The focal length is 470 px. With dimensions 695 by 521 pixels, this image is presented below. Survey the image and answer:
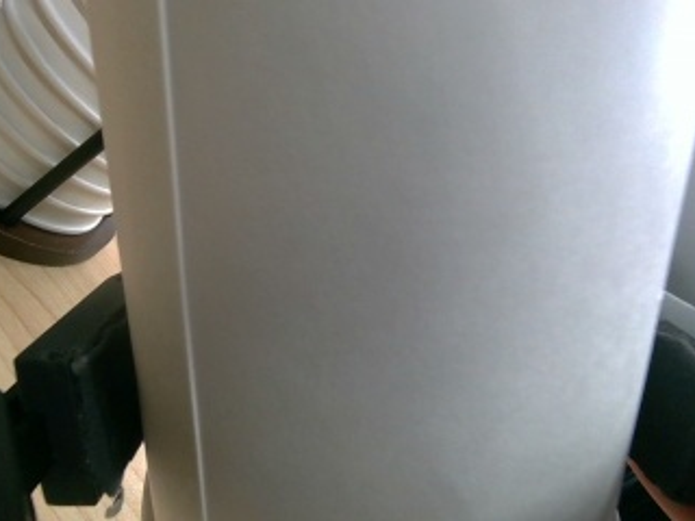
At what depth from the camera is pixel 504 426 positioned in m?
0.06

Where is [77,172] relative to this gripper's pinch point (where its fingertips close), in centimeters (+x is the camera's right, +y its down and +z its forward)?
(-10.8, -4.0, 6.4)

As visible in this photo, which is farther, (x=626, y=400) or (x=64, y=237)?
(x=64, y=237)

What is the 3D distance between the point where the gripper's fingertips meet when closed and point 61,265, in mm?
166

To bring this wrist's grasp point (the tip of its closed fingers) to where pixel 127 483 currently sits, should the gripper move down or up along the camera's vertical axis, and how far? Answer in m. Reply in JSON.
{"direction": "down", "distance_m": 0.077}

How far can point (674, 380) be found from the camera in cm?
6.6

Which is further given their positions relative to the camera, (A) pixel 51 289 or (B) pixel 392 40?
(A) pixel 51 289

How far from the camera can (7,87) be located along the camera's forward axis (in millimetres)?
162

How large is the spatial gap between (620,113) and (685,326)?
3.9 centimetres

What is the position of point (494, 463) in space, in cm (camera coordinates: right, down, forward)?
(1.7, 2.4, 5.7)

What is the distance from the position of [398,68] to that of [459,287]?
22 millimetres

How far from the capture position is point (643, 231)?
0.05 m

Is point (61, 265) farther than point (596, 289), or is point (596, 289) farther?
point (61, 265)

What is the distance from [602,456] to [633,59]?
4.8cm

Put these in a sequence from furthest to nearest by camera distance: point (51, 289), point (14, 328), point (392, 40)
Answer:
point (51, 289), point (14, 328), point (392, 40)

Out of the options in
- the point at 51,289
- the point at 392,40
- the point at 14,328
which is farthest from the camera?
the point at 51,289

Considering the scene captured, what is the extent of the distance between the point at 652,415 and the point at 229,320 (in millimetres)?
63

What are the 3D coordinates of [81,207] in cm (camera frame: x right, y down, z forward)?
(-11.5, -2.3, 19.8)

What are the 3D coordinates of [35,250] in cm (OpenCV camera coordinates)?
(-13.1, -0.4, 19.2)

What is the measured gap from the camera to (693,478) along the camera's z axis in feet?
0.22

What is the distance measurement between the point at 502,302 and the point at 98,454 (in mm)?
56

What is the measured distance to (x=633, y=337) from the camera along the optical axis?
0.06m

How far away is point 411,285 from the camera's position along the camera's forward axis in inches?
1.92

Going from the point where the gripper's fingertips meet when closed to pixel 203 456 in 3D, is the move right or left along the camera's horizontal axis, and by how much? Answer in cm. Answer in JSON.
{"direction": "left", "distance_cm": 2.2}

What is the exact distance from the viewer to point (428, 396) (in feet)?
0.17

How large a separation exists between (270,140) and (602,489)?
0.206ft

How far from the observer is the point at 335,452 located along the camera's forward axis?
0.181 ft
